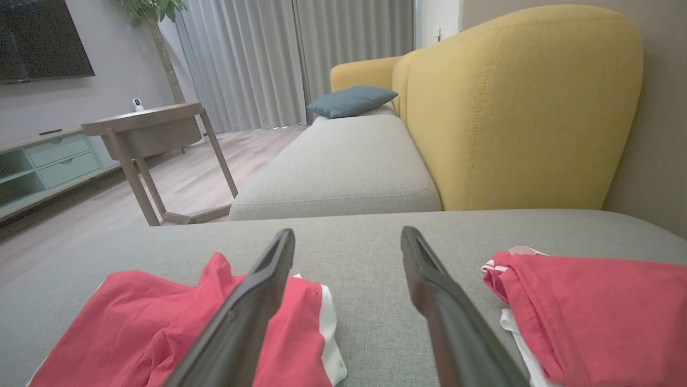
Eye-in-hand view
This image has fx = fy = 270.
By what amount is the spot at (384, 21) deeper than the spot at (170, 222)?
(a) 1.13 m (b) 1.71 m
(b)
I want to know how far the spot at (353, 89) is from the spot at (521, 84).
(a) 2.31 m (b) 1.52 m
(b)
distance from camera to the spot at (70, 264)?
(a) 0.83 m (b) 1.53 m (c) 0.46 m
(c)
Which one is less deep in the scene, the spot at (353, 89) or the spot at (521, 84)?
(a) the spot at (353, 89) (b) the spot at (521, 84)
(b)
Which one is less deep in the scene, the spot at (96, 46) or the spot at (363, 106)?
(a) the spot at (96, 46) (b) the spot at (363, 106)
(b)
